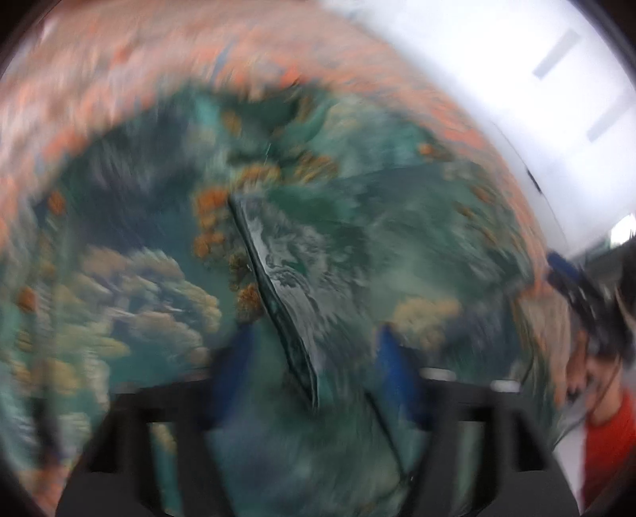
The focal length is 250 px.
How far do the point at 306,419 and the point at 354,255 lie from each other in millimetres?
111

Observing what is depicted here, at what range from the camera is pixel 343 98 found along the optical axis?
0.246 metres

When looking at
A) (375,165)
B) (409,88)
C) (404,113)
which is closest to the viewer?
(375,165)

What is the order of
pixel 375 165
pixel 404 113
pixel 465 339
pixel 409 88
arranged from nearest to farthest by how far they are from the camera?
pixel 465 339
pixel 375 165
pixel 404 113
pixel 409 88

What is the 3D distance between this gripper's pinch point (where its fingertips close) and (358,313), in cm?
2.8

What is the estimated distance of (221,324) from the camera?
140 mm

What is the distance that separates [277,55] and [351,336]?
42.5 cm

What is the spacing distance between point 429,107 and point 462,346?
17.18 inches

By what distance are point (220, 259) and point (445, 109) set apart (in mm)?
540

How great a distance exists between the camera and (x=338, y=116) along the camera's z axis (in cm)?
23.6

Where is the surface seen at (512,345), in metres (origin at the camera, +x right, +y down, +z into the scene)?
(0.214, 0.091, 0.190)

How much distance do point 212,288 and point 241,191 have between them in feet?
0.250

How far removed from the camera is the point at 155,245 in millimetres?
140

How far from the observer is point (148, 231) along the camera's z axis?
14.0 cm

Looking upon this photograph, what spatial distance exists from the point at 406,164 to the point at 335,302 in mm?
195

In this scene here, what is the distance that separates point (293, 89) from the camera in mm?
249

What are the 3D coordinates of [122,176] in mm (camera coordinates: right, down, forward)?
(-148, -66, 136)

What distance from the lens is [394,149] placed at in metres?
0.251

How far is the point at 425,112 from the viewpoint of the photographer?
35.3 centimetres

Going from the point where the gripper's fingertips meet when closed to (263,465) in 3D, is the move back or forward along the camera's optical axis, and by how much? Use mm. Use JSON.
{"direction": "back", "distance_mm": 25}

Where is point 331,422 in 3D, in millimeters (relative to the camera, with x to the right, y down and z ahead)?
(10, 102, 132)

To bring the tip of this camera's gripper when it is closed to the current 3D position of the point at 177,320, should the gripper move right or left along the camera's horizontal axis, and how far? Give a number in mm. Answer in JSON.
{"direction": "left", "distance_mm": 85}

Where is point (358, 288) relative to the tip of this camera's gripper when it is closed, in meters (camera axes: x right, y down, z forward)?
(0.027, -0.018, 0.020)

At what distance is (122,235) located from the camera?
131mm

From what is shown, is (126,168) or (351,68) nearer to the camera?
(126,168)

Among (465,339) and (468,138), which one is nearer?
(465,339)
